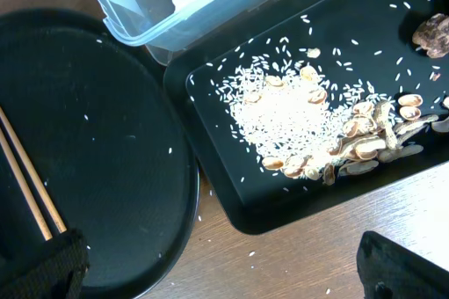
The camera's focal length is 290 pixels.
To center the gripper on the shallow black tray at 232,202, go left or right?
Answer:
Right.
The food scraps at 293,119: left or right of the hand?
Answer:
Right.
Robot self-check: advance 30 cm in gripper direction; still short of the food scraps at 293,119?
Answer:
No.
How far must the end effector move forward until its tips are level with the shallow black tray at 232,202? Round it.
Answer:
Approx. 18 cm.
